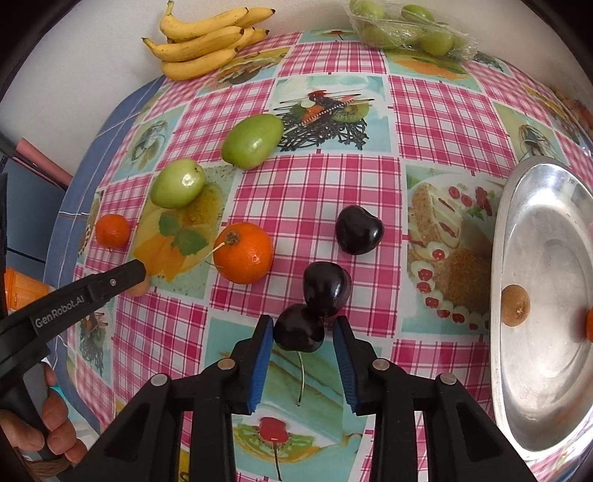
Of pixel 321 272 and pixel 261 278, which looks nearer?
pixel 321 272

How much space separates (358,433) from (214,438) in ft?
0.345

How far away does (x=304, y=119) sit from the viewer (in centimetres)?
17.4

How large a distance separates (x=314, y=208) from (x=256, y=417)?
146 millimetres

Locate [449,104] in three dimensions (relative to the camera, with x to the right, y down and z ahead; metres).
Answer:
(0.144, -0.153, 0.146)

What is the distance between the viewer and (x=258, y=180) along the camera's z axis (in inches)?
6.58

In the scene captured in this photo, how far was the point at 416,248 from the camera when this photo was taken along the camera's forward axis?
12.9cm

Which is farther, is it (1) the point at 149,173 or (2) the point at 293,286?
(1) the point at 149,173

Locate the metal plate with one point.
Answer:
[519, 185]

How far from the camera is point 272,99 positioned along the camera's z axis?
191 millimetres

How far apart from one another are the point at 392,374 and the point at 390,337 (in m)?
0.054

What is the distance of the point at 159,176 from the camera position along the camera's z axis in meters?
0.151

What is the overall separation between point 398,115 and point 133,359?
1.060ft

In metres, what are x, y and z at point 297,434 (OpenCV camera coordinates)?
(-0.002, 0.110, 0.115)

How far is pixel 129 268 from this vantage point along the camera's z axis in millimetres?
137

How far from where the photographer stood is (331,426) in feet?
0.369

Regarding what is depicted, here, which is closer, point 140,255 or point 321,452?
point 321,452

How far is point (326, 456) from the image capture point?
0.349ft

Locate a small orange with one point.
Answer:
(589, 324)
